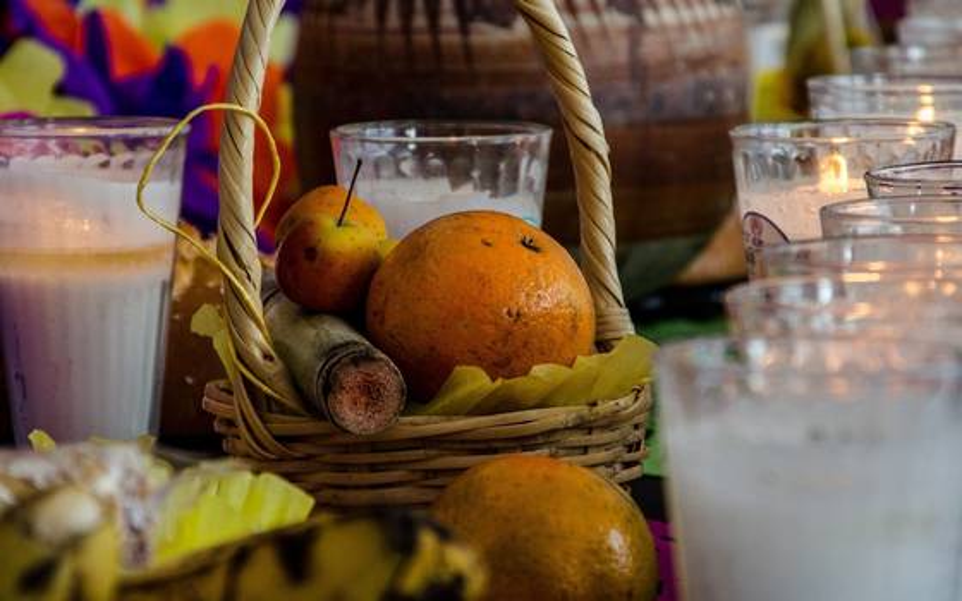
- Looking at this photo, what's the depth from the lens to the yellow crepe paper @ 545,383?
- Roughly 82 cm.
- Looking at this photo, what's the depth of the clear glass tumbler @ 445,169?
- Roughly 98 cm.
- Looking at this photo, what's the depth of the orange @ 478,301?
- Roughly 82 cm.
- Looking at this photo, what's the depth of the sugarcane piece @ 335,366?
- Roughly 79 cm.
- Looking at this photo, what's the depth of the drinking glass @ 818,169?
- Roughly 94 cm.
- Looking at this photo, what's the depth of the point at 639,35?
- Roughly 119 cm.
